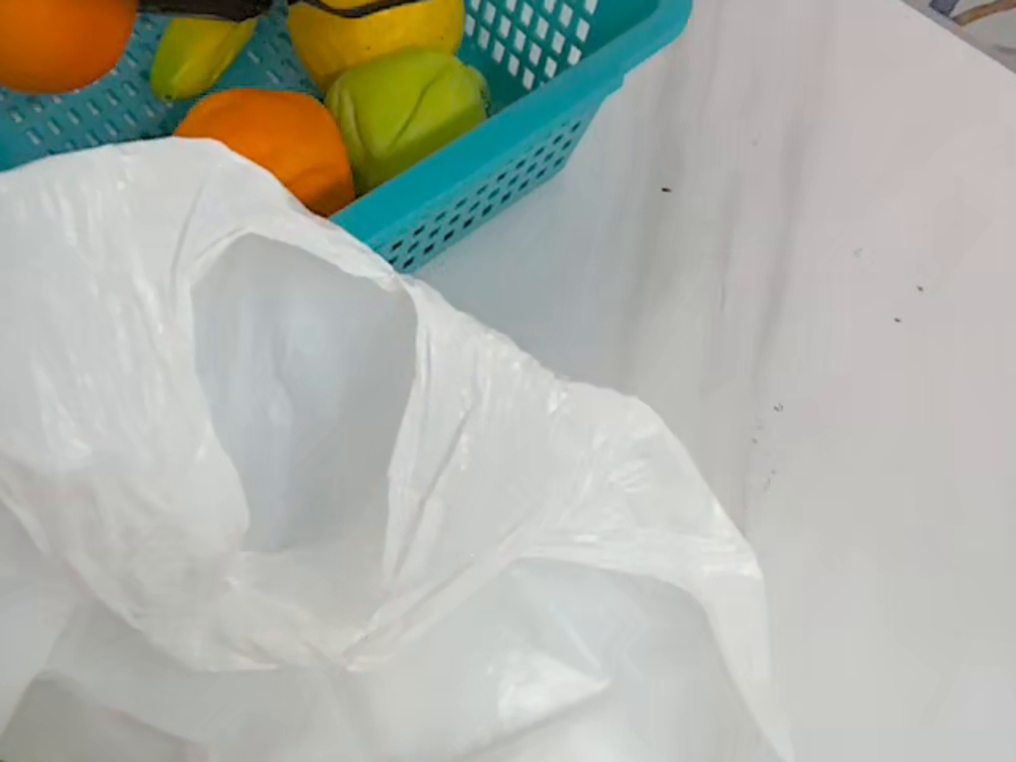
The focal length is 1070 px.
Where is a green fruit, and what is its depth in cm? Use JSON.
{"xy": [412, 95], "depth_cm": 42.3}
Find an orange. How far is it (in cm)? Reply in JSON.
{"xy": [42, 29], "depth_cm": 40.1}
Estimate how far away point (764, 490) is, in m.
0.429
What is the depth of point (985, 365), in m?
0.482
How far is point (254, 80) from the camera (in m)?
0.500
